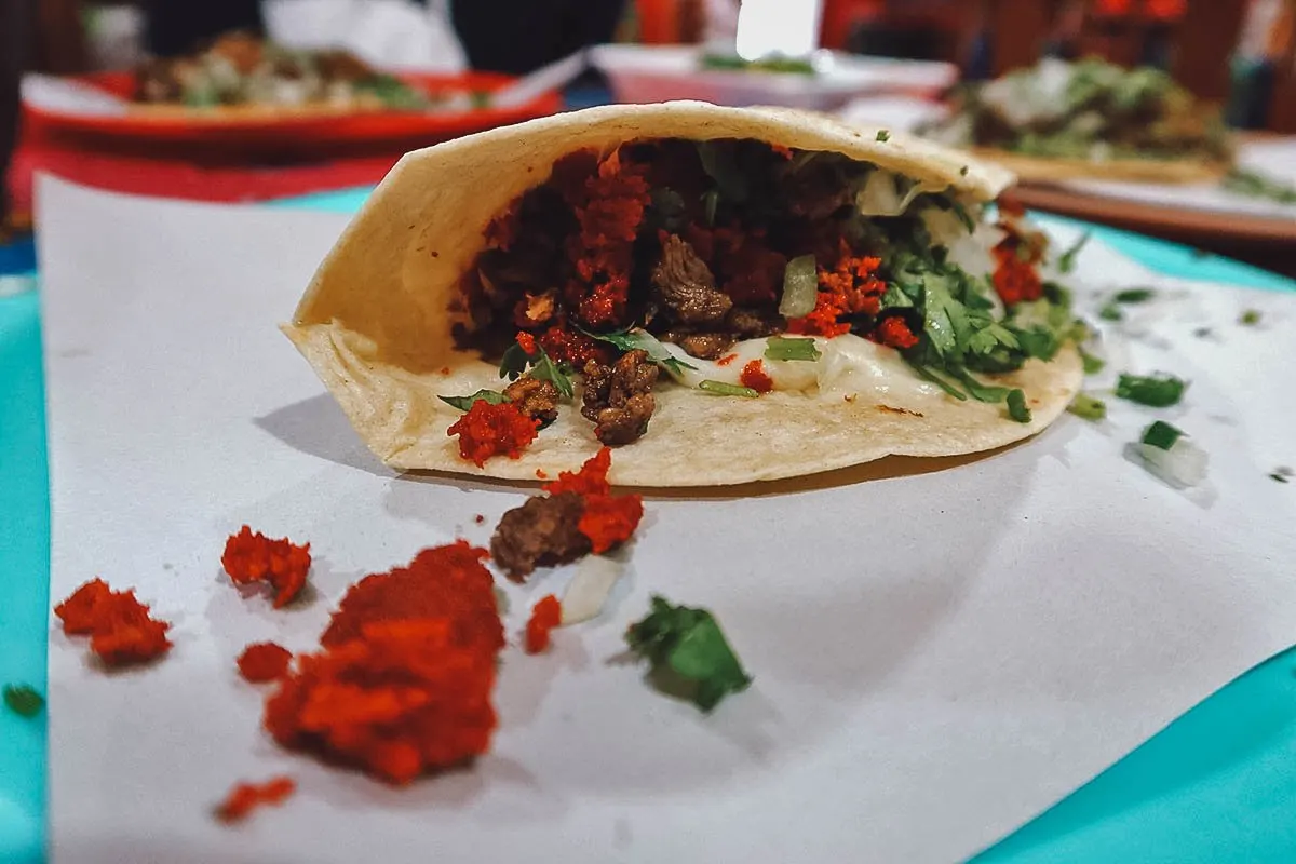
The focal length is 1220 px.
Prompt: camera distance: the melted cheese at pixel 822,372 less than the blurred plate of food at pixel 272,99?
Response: yes

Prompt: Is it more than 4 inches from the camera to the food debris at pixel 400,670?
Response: yes

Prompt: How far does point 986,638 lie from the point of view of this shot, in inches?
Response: 7.0

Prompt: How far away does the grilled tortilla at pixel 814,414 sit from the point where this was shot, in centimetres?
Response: 22.0

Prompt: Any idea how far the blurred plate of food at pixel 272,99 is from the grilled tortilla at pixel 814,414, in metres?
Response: 0.361

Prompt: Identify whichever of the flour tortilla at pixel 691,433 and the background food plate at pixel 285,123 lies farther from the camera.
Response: background food plate

